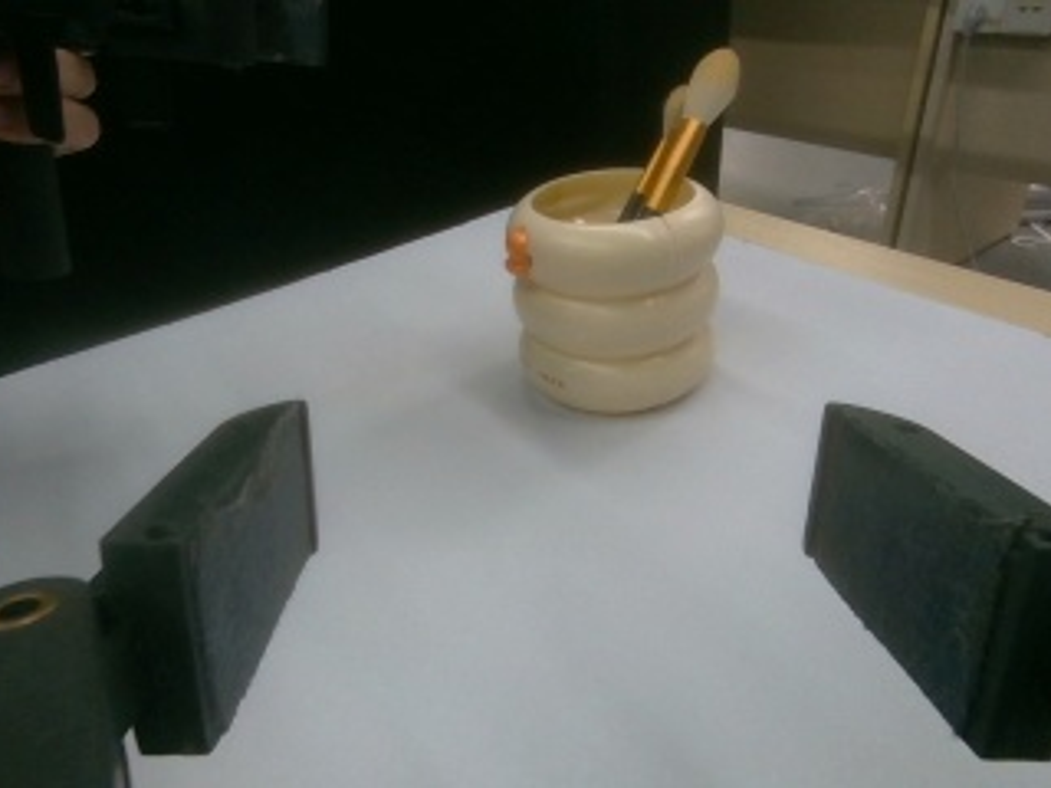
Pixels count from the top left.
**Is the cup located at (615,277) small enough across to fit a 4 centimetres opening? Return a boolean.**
false

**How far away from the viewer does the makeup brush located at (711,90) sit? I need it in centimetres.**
33.5 centimetres

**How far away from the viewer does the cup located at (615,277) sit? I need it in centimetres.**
31.4 centimetres

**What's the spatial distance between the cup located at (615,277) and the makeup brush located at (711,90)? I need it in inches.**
4.2 inches

